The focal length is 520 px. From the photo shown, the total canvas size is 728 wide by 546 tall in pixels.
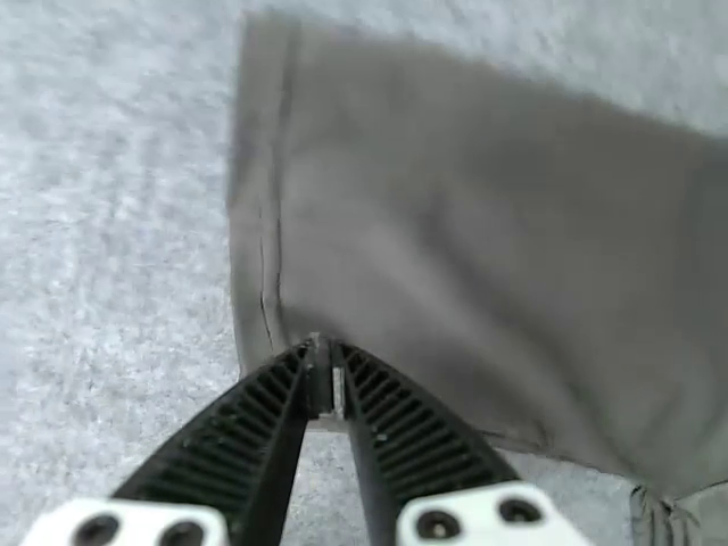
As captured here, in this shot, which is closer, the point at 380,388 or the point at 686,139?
the point at 380,388

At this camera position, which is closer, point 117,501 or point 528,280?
point 117,501

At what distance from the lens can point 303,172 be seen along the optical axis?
0.616ft

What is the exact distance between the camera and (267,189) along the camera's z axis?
190 millimetres

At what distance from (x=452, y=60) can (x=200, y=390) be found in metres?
0.167

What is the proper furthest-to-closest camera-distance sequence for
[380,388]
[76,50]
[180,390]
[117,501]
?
[180,390] > [76,50] > [380,388] > [117,501]

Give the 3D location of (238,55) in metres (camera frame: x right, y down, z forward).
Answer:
(-0.038, -0.072, 0.177)

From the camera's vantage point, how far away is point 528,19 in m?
0.176

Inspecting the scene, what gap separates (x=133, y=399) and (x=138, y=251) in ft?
0.227

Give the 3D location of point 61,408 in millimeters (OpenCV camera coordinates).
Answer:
(-126, 62, 228)

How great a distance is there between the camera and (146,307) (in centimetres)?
21.1

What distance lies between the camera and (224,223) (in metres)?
0.198

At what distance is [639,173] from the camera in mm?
192

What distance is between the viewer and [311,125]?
0.604 ft

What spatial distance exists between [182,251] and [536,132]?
5.54 inches

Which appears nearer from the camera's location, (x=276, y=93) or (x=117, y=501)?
(x=117, y=501)

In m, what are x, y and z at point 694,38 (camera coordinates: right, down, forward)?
(0.120, -0.079, 0.179)

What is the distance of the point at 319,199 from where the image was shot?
191 millimetres

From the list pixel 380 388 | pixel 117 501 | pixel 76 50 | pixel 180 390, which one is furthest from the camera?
pixel 180 390

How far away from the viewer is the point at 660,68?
18.3 cm

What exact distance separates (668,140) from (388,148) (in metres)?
0.104

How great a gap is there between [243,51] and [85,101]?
0.058m

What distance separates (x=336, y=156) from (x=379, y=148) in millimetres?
16
